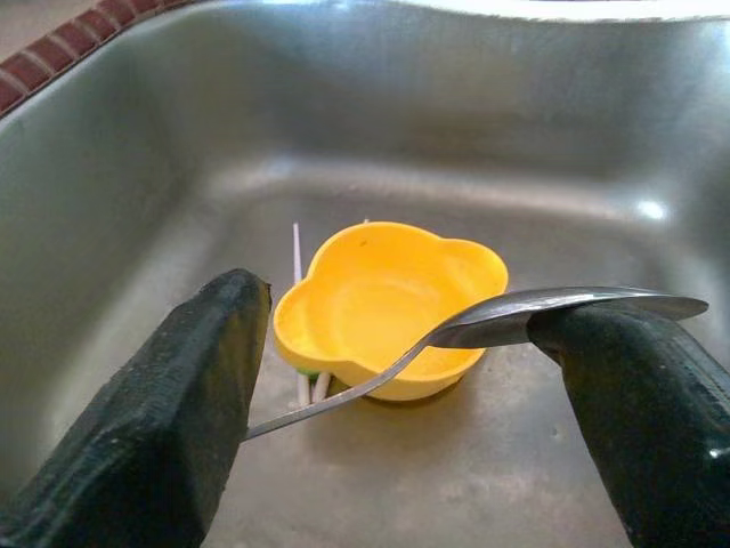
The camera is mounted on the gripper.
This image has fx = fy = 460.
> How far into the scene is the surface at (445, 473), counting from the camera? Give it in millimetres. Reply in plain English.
Roughly 240 millimeters from the viewpoint.
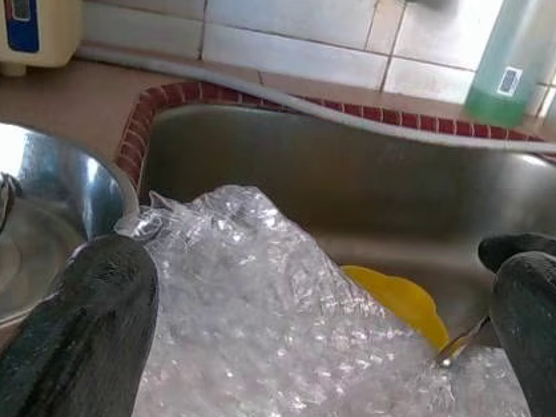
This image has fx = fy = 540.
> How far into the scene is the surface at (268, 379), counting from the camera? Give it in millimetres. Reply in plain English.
Roughly 121 millimeters from the viewpoint.
